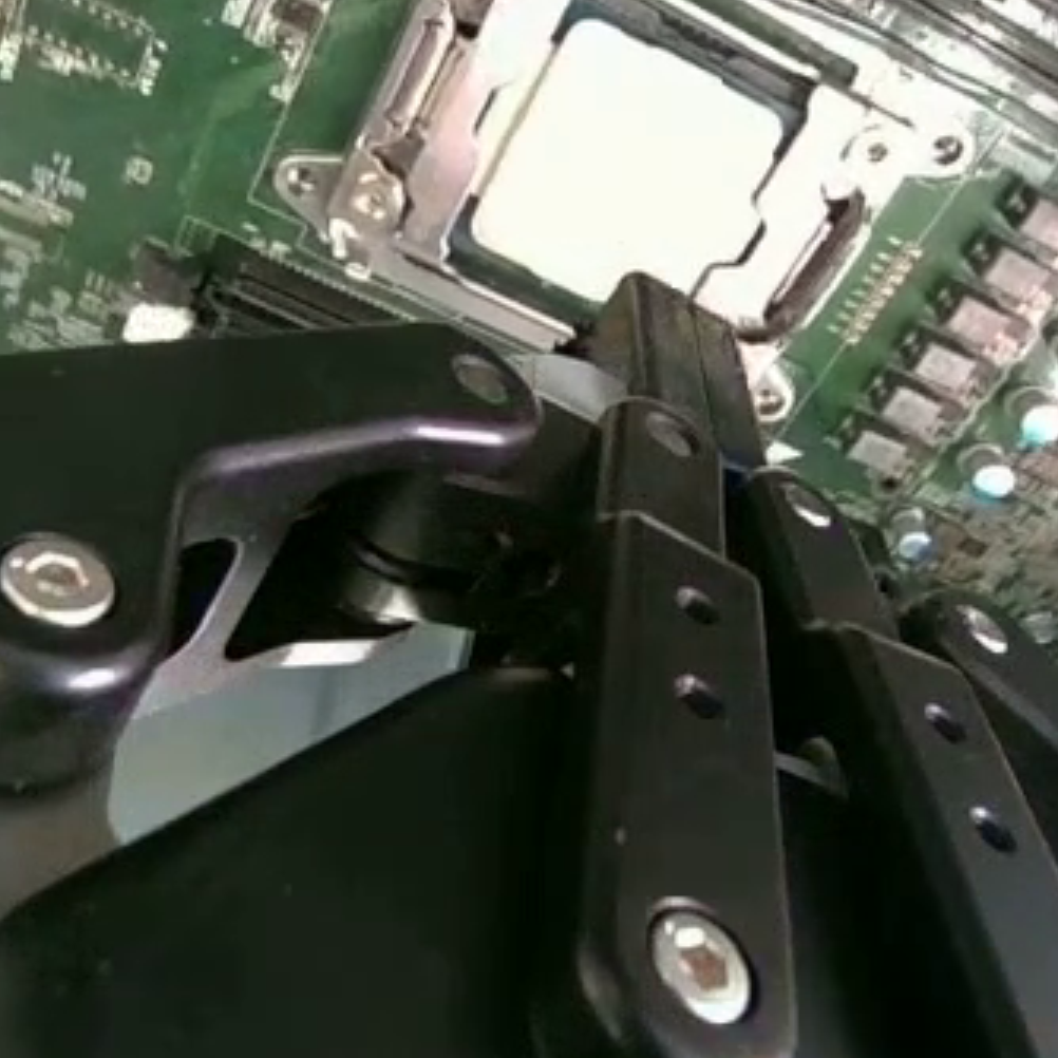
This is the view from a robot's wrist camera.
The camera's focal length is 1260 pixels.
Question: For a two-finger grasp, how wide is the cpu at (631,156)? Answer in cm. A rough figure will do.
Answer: 4

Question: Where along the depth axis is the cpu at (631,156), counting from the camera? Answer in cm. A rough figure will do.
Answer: 20

